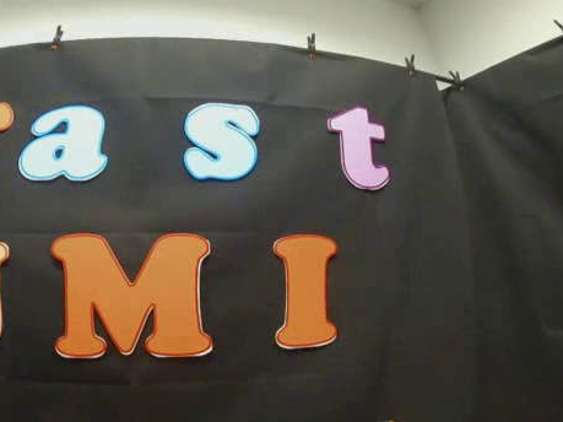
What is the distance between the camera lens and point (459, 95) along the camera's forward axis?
1.374 m

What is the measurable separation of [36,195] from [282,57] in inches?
35.08

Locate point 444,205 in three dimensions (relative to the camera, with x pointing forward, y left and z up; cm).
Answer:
(121.3, -51.7, 3.5)

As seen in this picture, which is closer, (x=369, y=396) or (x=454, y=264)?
(x=369, y=396)

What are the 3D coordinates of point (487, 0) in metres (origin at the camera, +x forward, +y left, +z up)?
(1.770, -1.147, 1.447)

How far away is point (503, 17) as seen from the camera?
1.679m

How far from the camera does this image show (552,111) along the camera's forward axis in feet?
3.390

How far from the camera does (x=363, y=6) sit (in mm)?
2175

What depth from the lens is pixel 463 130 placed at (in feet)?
4.319

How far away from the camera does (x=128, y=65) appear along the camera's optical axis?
3.588 feet

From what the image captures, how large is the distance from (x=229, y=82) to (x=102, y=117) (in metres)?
0.391

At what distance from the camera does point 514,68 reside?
3.870ft

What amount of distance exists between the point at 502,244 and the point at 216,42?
116.3cm

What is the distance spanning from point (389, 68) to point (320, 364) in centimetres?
118.5

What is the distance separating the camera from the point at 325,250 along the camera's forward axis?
1069mm

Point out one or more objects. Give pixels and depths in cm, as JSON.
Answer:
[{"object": "pale wall", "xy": [120, 0], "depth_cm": 157.4}]

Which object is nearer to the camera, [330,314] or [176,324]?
[176,324]

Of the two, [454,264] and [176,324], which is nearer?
[176,324]
